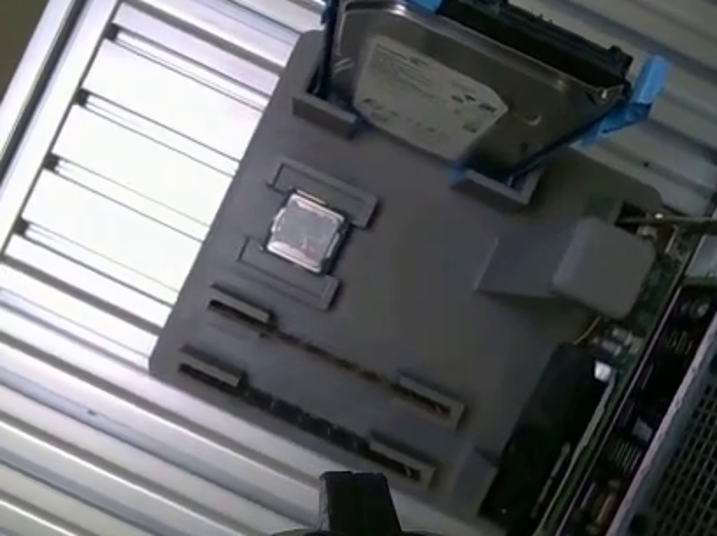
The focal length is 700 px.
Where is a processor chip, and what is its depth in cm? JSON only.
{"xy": [305, 237], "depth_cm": 35.9}
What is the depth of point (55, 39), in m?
0.373
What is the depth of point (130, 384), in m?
0.380
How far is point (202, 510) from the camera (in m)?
0.380
